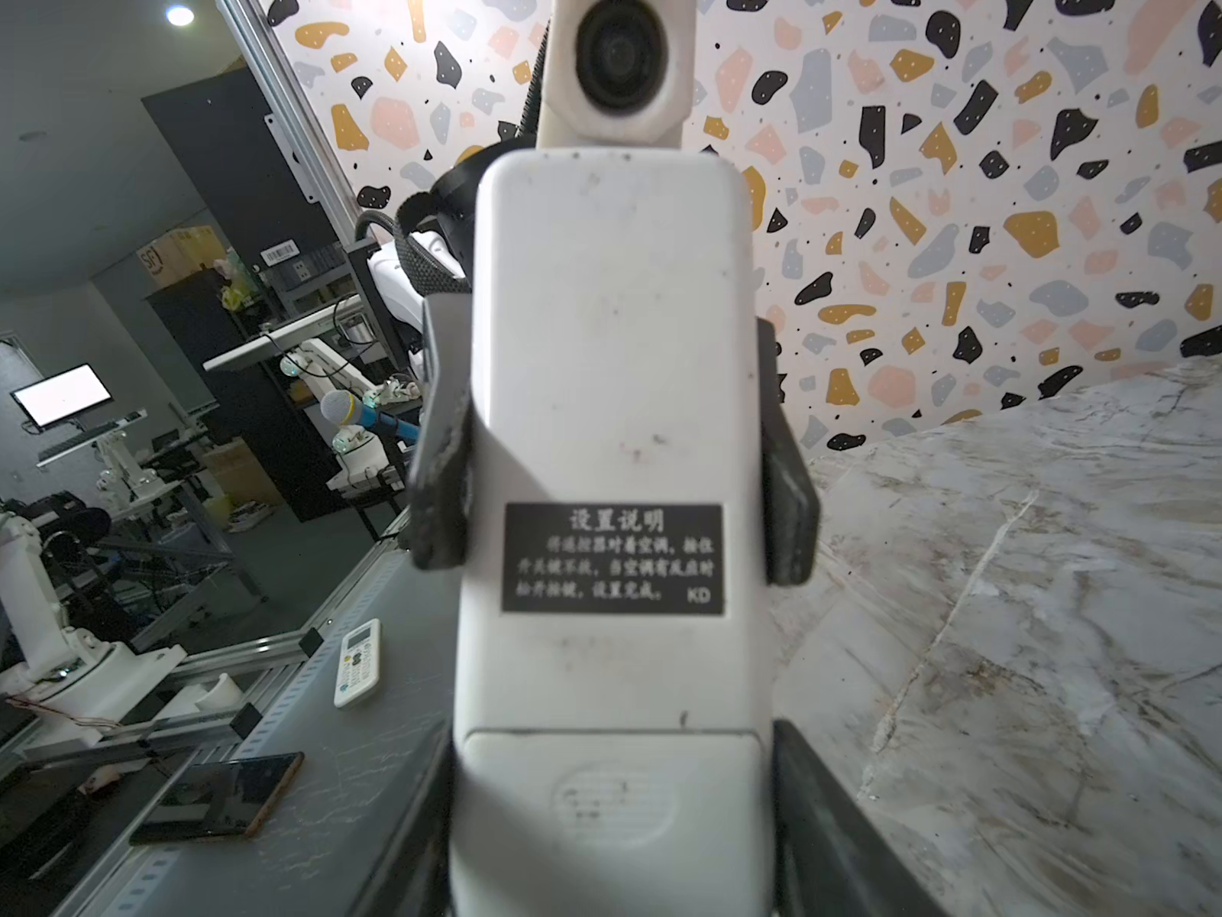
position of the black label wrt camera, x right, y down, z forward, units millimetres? -3, 16, 81
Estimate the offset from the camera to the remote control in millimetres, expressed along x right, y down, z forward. -292, 243, 592
